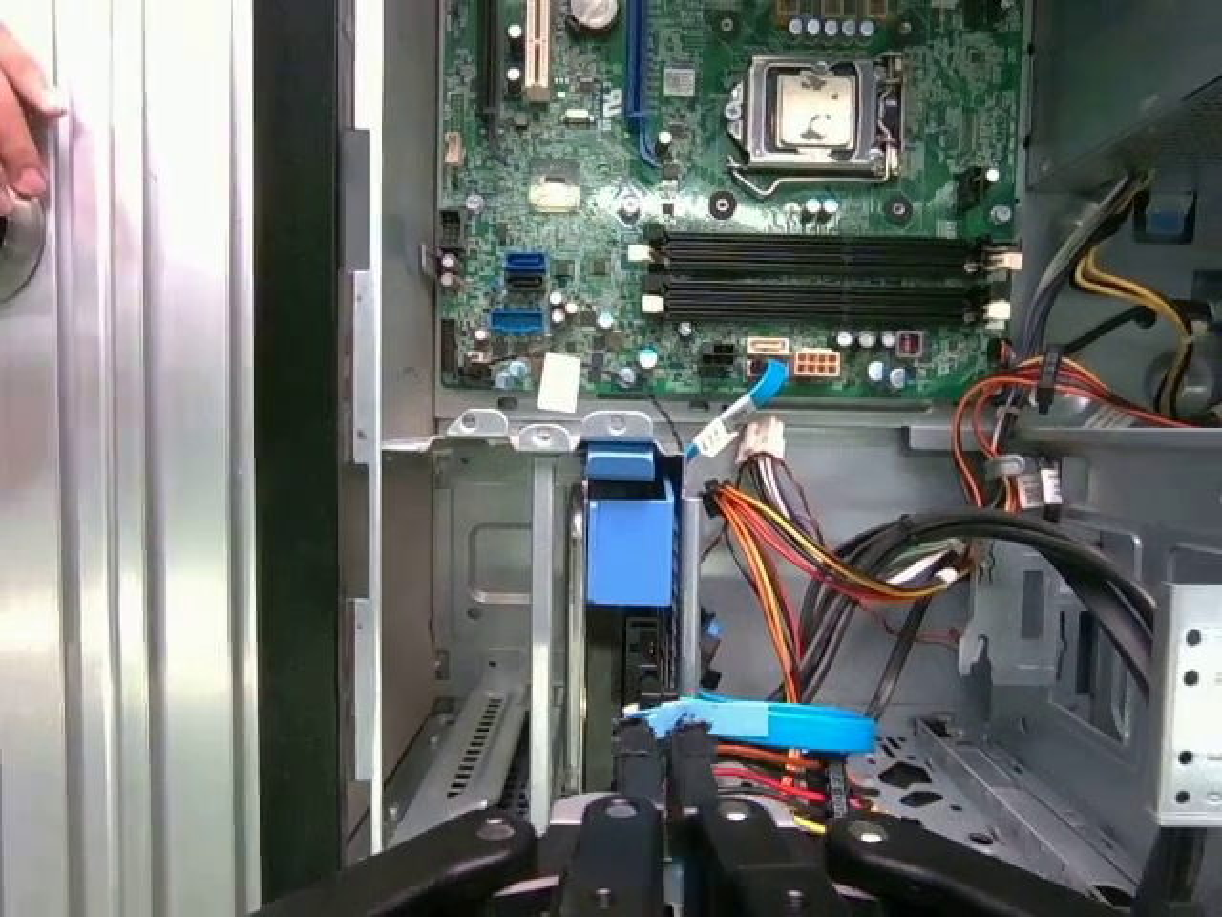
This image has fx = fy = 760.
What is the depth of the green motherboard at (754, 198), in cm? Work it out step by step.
Real size: about 24.7 cm
Endpoints: (442, 196), (1015, 200)
Apparent size = sqrt((1015 - 442)^2 + (200 - 196)^2) = 573 px
Distance = focal length * real size / apparent size = 760 * 24.7 / 573 = 32.8 cm
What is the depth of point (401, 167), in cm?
28.0
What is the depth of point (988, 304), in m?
0.306
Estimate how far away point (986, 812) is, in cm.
27.1
